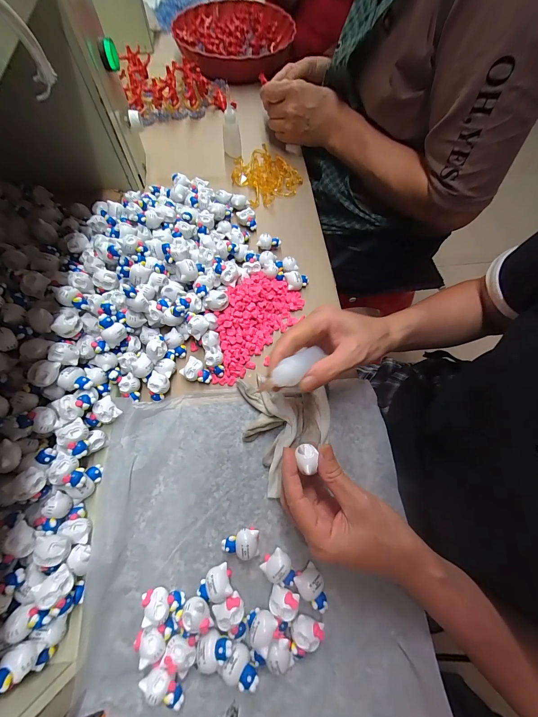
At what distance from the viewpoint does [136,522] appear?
28.5 centimetres

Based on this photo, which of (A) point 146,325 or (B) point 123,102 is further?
(B) point 123,102

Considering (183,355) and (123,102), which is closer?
(183,355)

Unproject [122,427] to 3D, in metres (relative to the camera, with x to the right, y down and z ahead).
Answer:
(-0.161, 0.075, 0.310)

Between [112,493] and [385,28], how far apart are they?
0.620 metres

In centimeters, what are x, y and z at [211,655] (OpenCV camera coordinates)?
(-4.8, 24.7, 23.5)

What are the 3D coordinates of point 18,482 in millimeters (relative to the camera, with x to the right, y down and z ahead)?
(-211, 105, 238)

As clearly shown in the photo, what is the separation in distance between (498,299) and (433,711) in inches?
14.77

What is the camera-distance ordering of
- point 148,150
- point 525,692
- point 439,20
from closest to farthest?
point 525,692
point 439,20
point 148,150

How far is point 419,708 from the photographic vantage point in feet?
0.744

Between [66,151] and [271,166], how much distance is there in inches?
11.60

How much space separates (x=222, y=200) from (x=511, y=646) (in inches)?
22.48

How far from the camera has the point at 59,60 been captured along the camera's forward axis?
29.6 cm

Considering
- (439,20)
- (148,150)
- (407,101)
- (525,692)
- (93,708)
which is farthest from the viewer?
(148,150)

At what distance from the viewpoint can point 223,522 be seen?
28.6 centimetres

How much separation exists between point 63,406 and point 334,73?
557mm

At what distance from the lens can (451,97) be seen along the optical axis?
305 mm

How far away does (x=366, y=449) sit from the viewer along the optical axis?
0.316 m

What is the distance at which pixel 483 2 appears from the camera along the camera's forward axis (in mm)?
253

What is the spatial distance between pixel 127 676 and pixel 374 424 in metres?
0.321

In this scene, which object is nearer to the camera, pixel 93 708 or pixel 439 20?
pixel 93 708

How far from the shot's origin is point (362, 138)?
0.418 metres

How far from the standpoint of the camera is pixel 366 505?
0.726 feet
